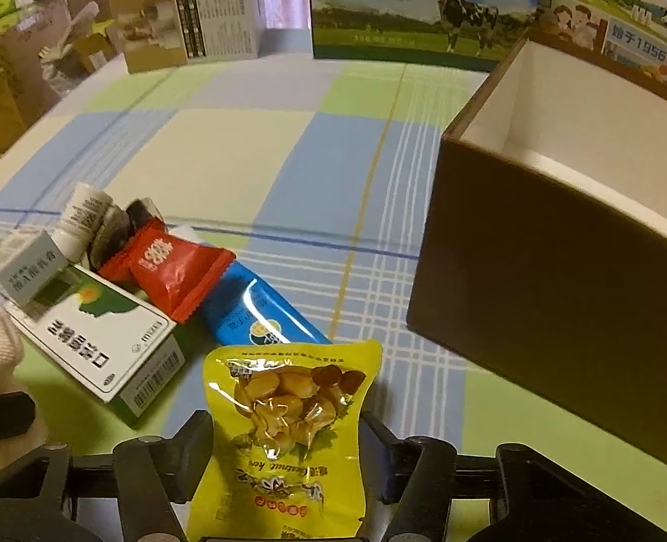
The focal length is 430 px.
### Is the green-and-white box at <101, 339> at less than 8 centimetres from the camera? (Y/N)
N.

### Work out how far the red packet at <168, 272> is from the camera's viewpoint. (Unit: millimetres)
210 millimetres.

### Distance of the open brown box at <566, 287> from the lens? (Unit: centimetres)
15.7 centimetres.

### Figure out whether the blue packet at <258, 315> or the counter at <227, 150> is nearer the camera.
The blue packet.

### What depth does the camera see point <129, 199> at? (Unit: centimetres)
31.8 centimetres.

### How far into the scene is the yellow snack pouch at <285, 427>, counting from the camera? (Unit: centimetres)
14.5 centimetres.

